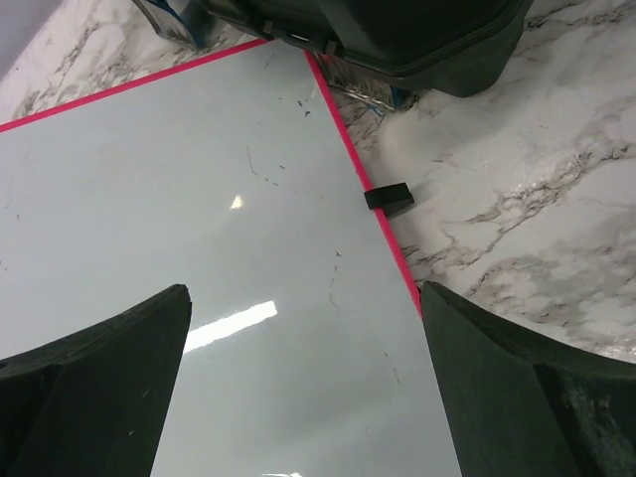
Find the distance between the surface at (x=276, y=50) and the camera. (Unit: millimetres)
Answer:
Estimated at 305 millimetres.
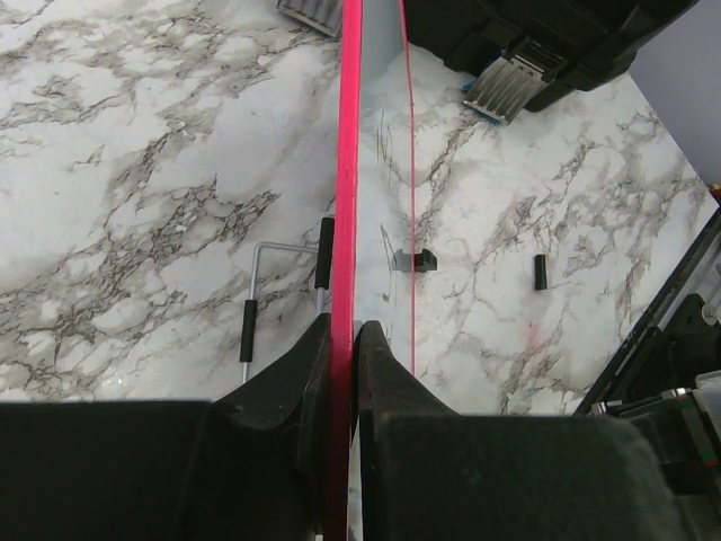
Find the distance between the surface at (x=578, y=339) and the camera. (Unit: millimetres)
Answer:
Estimated at 509 millimetres.
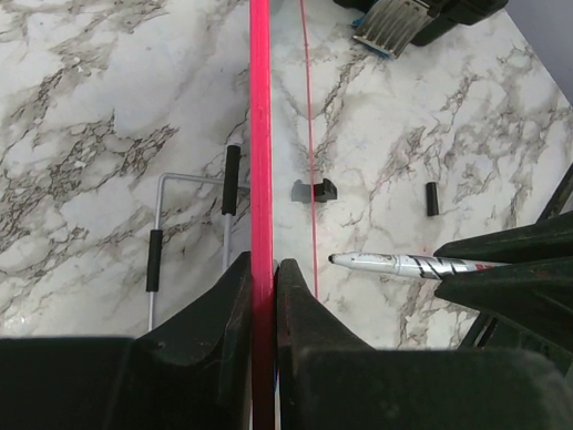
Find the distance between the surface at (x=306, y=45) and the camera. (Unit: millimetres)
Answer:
Estimated at 488 millimetres.
